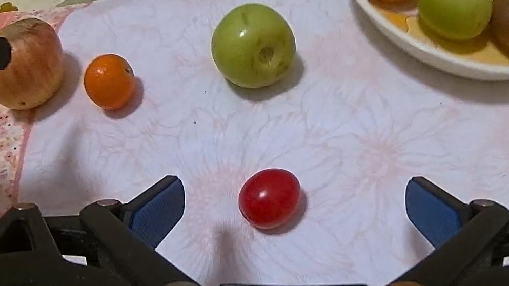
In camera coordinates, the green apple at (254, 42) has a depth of 9 inches.
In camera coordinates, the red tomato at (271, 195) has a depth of 7 inches.
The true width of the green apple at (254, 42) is 2 inches.
